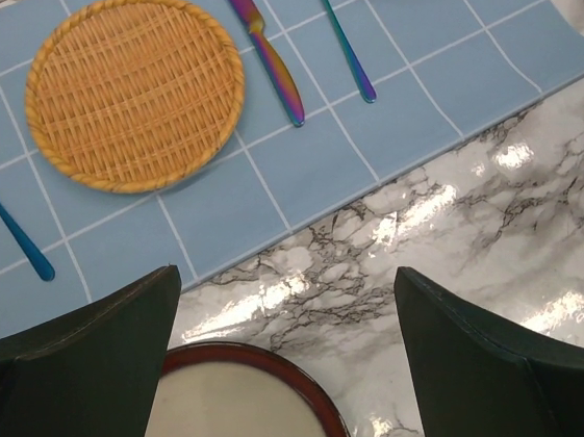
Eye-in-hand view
**By how much, and which way, is the red-rimmed plate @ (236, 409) off to the side of the gripper?**
43 millimetres to the left.

**tcp to the red-rimmed plate along the approach axis, how far**
~7 millimetres.

